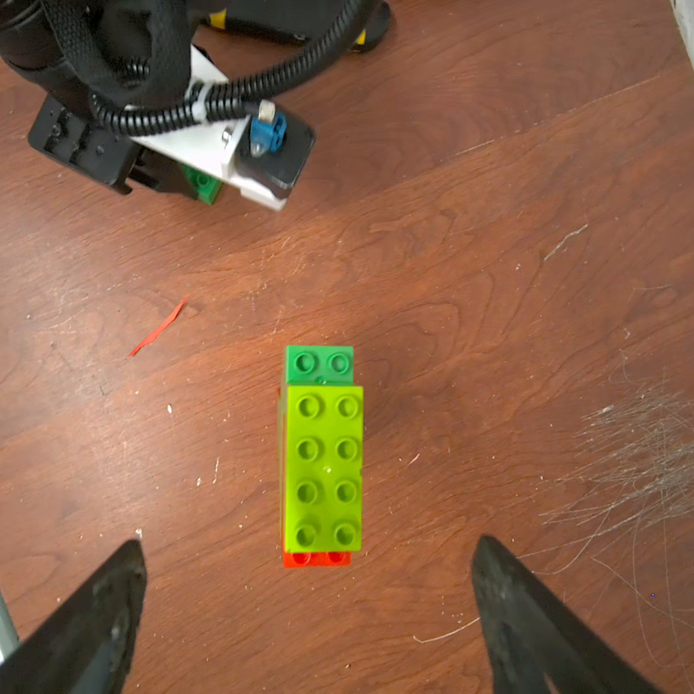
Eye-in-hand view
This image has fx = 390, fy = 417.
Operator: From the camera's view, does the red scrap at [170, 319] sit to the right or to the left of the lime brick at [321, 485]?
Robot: Left.
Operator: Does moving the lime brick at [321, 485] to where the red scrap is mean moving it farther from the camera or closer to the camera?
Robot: Farther.
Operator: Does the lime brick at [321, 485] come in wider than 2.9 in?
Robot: No.
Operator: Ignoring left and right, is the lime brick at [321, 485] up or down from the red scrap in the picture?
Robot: Down.
